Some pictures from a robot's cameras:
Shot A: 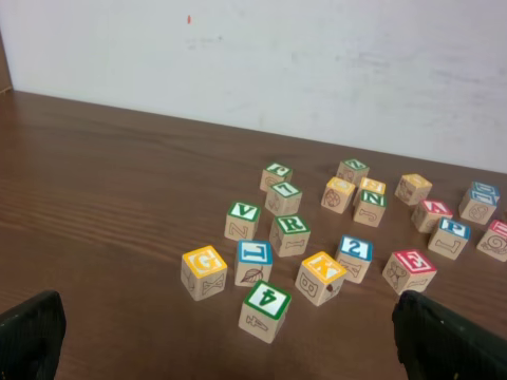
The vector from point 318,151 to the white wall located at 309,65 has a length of 13.9 cm.
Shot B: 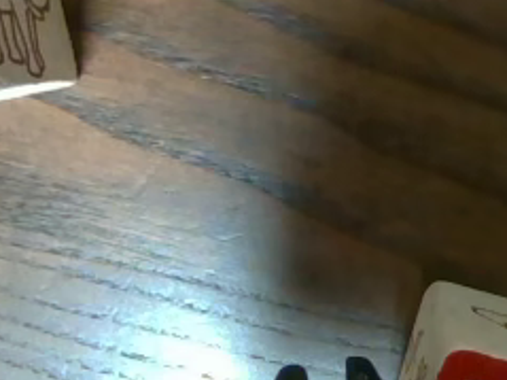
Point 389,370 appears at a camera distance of 11.7 cm.
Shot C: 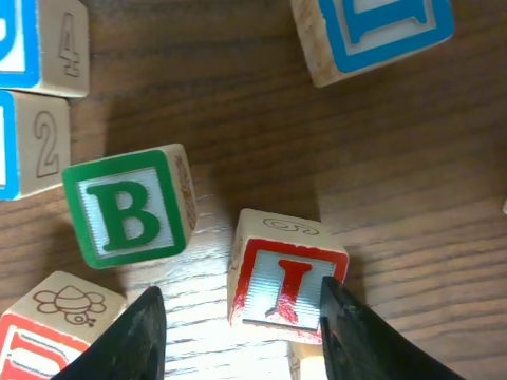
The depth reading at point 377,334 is 6.6 cm.
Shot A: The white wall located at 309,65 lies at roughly 55.5 cm from the camera.
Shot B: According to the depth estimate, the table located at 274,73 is 11.3 cm from the camera.
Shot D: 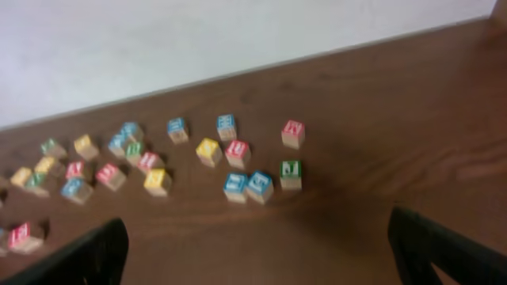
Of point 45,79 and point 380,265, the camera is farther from point 45,79.
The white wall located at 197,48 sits 53.7 cm from the camera.
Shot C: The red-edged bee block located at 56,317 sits 10.3 cm from the camera.
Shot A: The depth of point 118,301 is 27.6 cm.
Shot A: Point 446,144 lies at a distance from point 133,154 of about 51.0 cm.
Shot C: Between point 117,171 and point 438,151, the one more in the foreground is point 117,171.
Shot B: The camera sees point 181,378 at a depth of 12.4 cm.
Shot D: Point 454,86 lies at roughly 45.5 cm from the camera.
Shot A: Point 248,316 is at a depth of 26.5 cm.
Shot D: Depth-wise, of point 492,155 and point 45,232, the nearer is point 492,155.
